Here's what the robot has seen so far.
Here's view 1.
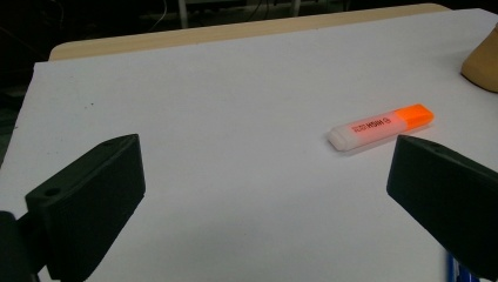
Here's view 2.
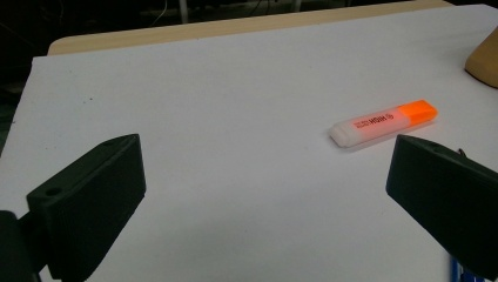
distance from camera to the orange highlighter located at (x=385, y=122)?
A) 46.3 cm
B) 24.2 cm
B) 24.2 cm
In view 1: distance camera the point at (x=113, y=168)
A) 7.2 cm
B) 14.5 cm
A) 7.2 cm
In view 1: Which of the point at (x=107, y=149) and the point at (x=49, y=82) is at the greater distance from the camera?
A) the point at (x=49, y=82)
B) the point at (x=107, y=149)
A) the point at (x=49, y=82)
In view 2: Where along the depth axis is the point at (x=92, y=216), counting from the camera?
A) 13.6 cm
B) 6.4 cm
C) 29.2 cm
B) 6.4 cm
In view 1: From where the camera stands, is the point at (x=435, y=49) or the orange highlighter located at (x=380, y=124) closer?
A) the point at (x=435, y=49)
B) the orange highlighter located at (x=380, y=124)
B) the orange highlighter located at (x=380, y=124)
